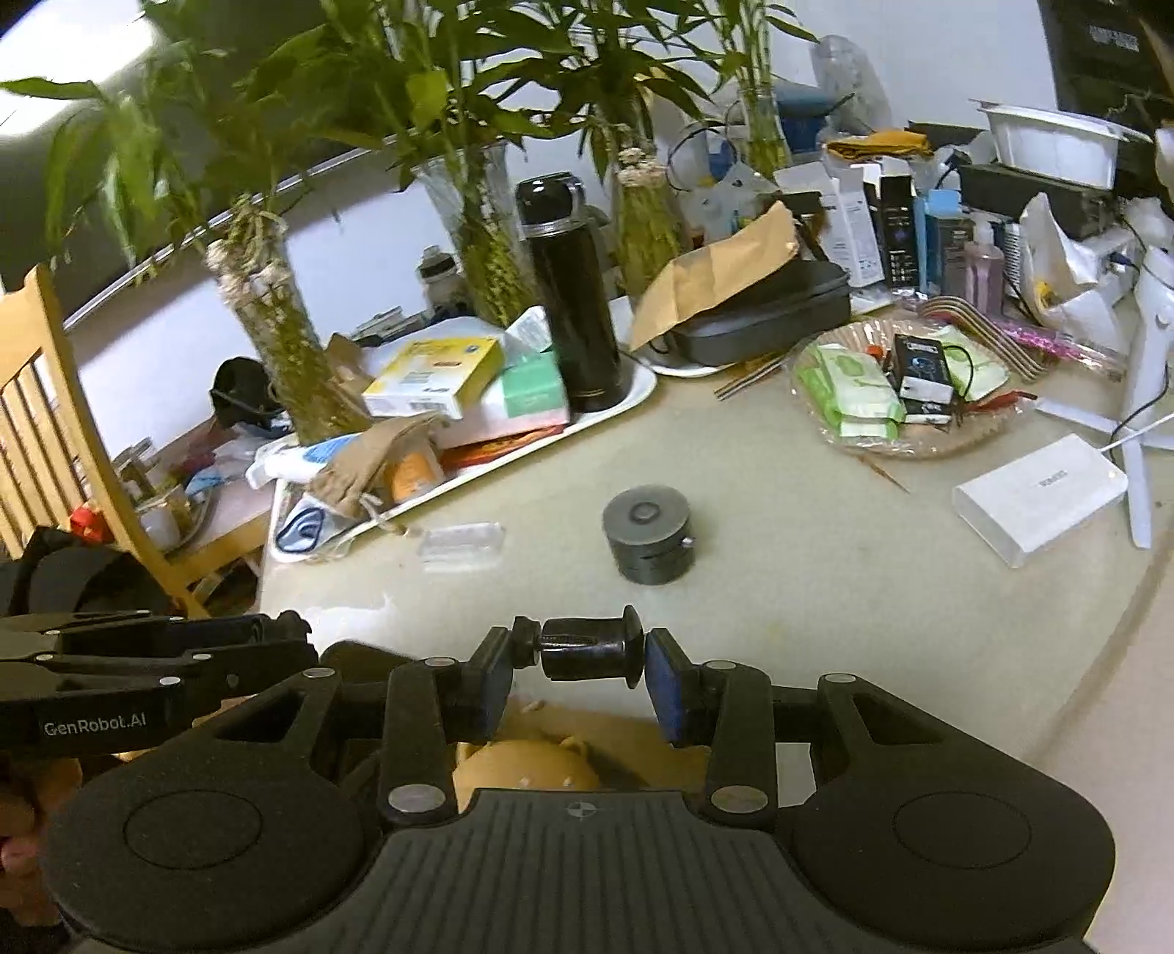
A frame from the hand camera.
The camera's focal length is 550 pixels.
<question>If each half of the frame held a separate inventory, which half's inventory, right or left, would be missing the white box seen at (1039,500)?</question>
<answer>Left.</answer>
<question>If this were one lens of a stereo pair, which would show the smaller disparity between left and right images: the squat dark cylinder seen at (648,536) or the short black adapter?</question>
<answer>The squat dark cylinder.</answer>
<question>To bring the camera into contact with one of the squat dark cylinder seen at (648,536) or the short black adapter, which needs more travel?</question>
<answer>The squat dark cylinder.</answer>
